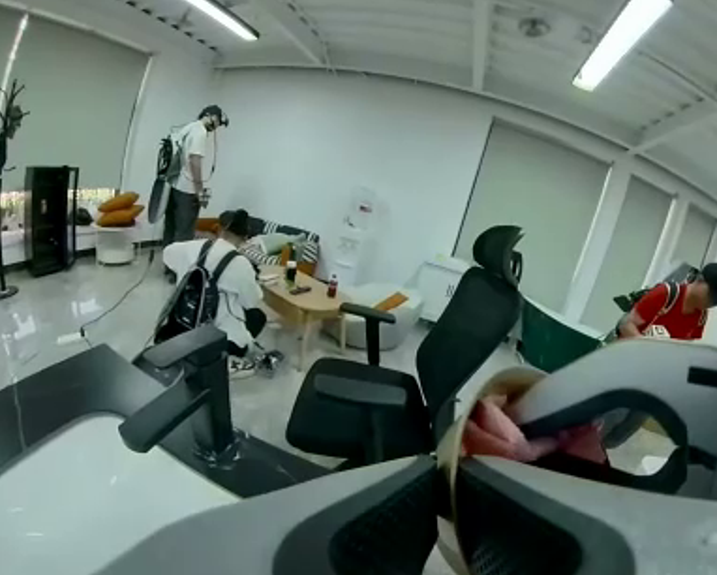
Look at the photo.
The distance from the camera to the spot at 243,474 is 34 centimeters.
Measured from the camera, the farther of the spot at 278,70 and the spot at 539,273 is the spot at 278,70.
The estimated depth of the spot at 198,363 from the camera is 32 centimeters.
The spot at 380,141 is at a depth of 322 centimeters.
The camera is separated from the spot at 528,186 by 281 centimeters.
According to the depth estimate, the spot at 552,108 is 231 centimeters from the camera.
